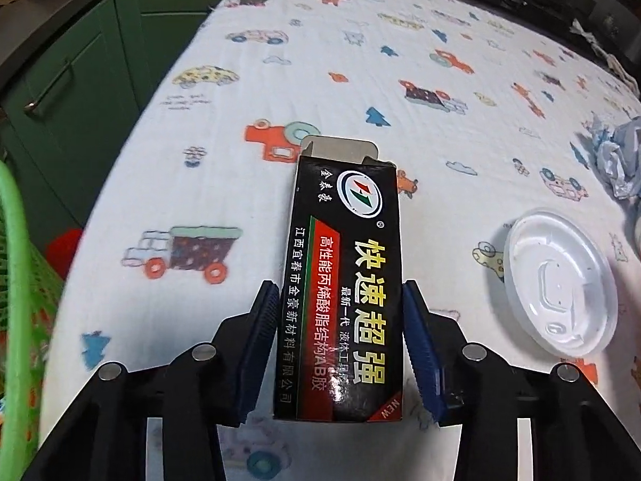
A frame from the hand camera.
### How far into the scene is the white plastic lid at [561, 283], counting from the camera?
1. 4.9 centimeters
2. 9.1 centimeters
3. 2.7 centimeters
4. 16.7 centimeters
4. 16.7 centimeters

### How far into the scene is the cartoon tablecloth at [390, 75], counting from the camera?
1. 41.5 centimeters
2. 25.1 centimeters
2. 25.1 centimeters

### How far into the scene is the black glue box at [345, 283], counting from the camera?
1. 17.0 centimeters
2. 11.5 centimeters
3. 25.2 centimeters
2. 11.5 centimeters

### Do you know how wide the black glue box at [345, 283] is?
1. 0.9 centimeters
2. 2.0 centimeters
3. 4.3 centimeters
3. 4.3 centimeters

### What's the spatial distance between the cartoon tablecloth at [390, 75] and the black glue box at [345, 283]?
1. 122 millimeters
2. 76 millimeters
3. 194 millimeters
3. 194 millimeters

